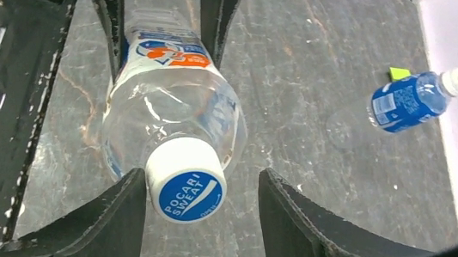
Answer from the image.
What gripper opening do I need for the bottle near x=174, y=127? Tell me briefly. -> About 0.068 m, judging by the image.
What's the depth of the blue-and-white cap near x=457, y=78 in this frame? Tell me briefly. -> It's 0.421 m away.
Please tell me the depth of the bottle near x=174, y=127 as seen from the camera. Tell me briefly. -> 0.156 m, roughly.
